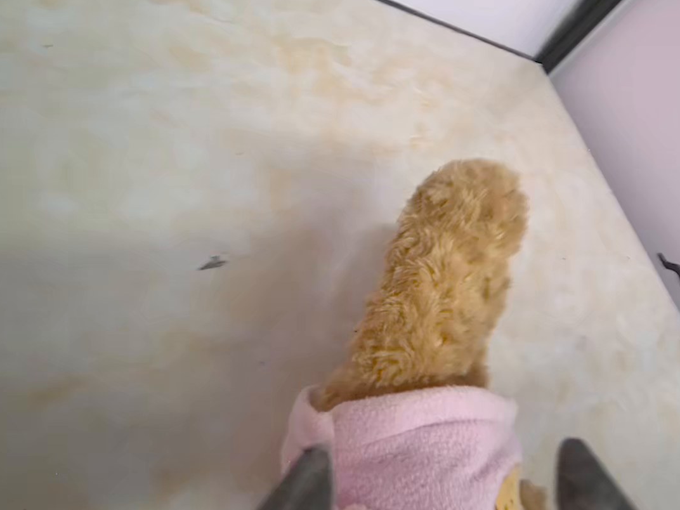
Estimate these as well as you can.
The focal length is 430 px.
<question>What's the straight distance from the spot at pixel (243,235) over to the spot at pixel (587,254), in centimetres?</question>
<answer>40cm</answer>
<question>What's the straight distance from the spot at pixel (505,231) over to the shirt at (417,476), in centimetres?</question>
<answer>11cm</answer>
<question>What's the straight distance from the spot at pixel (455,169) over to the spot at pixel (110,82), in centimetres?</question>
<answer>21cm</answer>
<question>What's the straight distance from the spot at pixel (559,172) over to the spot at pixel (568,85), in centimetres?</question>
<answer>27cm</answer>
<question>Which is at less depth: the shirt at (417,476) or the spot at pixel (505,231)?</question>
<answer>The shirt at (417,476)</answer>
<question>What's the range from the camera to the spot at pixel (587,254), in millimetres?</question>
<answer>465mm</answer>
